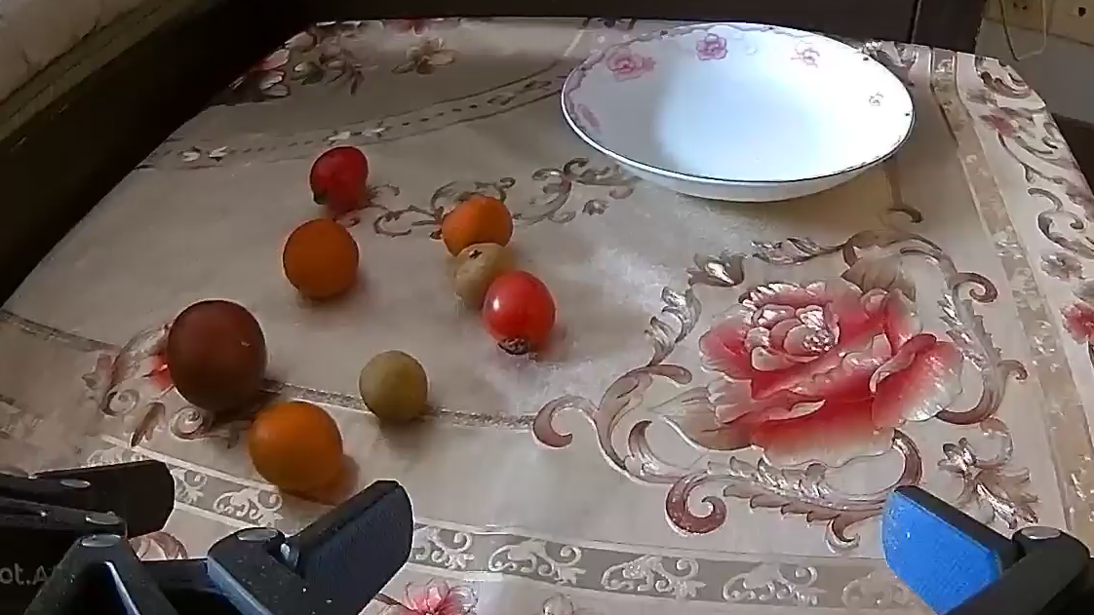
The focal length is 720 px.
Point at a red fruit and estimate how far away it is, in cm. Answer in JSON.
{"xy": [519, 307], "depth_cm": 27.0}
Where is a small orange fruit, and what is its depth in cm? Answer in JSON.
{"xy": [319, 249], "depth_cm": 29.0}
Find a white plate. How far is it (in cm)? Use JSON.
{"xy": [709, 109], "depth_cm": 40.7}
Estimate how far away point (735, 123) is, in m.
0.396
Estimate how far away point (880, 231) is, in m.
0.333
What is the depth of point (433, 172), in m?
0.375
